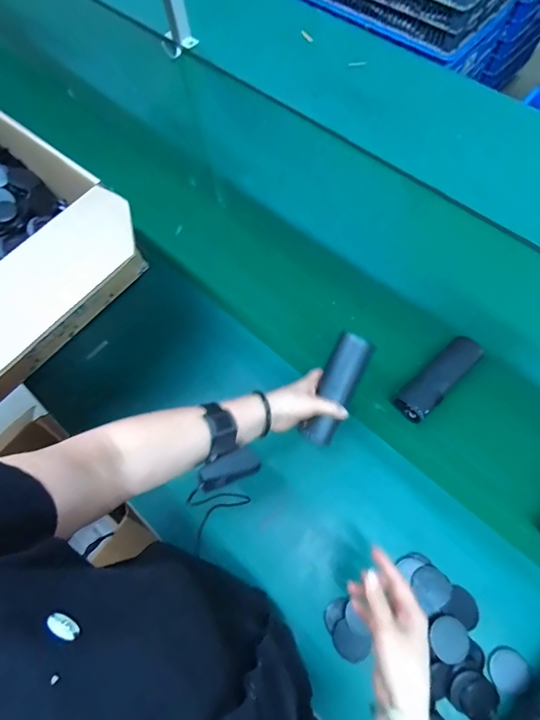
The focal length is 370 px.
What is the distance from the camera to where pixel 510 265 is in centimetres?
118.9

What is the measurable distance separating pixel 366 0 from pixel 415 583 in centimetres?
180.4

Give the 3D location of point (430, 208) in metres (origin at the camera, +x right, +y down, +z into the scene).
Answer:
(0.568, -0.535, 1.315)

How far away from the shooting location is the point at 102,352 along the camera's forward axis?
70.0 centimetres

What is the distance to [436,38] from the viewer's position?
1275 millimetres

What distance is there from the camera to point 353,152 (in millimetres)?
1309

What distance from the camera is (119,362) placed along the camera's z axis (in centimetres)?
72.5

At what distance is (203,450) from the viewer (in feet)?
1.41

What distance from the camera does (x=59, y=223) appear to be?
518mm

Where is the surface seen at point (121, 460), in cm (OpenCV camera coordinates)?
(-14.6, 9.9, 36.6)

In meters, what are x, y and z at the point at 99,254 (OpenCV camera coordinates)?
(-0.259, -0.160, 0.564)

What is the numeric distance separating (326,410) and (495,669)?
0.41 m

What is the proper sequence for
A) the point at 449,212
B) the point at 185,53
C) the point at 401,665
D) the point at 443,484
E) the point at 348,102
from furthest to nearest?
1. the point at 449,212
2. the point at 348,102
3. the point at 185,53
4. the point at 443,484
5. the point at 401,665

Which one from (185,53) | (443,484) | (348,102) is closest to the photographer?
(443,484)

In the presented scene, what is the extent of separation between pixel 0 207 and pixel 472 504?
3.355ft

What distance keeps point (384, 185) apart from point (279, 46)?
0.55 m

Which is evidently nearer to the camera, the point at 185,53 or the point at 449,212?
the point at 185,53

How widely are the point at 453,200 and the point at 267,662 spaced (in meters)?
1.40

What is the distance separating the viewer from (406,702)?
1.109ft

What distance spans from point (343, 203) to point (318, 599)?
1.31 m

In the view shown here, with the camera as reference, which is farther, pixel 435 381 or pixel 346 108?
pixel 346 108

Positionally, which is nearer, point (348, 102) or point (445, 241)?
point (348, 102)

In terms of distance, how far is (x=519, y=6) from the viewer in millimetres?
1454
